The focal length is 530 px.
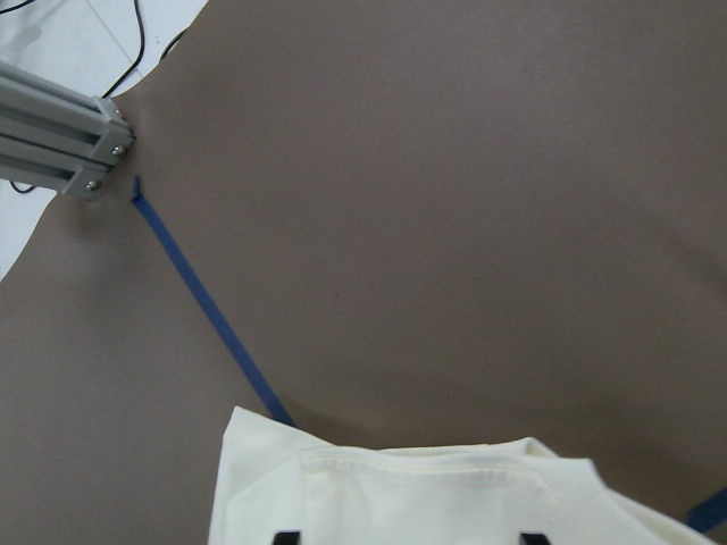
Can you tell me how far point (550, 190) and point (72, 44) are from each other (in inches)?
22.22

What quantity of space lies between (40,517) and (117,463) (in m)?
0.096

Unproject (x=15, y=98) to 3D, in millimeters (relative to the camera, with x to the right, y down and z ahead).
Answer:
(-195, -96, 292)

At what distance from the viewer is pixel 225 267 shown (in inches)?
13.17

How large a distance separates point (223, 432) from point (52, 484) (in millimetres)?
169

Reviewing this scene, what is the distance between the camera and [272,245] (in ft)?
1.053

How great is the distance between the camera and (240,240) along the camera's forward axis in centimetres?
33.1

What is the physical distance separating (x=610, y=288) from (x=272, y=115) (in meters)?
0.218

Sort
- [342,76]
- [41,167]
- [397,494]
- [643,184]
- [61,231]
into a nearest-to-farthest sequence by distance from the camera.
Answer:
[643,184], [397,494], [342,76], [41,167], [61,231]

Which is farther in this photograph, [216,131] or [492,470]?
[216,131]

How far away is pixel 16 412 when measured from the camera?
1.353 ft

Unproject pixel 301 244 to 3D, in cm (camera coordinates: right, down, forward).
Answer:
(-3.8, -1.6, 31.2)

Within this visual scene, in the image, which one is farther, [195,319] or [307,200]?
[195,319]

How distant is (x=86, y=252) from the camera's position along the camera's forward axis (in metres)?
0.389

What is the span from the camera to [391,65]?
0.966 ft

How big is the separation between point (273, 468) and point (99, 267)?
196 mm

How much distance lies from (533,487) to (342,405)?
10.7 centimetres

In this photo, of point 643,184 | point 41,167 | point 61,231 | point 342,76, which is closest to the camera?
point 643,184

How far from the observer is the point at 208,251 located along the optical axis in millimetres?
341

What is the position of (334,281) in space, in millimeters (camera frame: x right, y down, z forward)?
(-17, 6, 301)

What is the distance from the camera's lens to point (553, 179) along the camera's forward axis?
0.254 meters

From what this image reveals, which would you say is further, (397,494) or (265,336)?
(265,336)

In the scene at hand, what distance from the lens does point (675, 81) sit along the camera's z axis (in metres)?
0.234
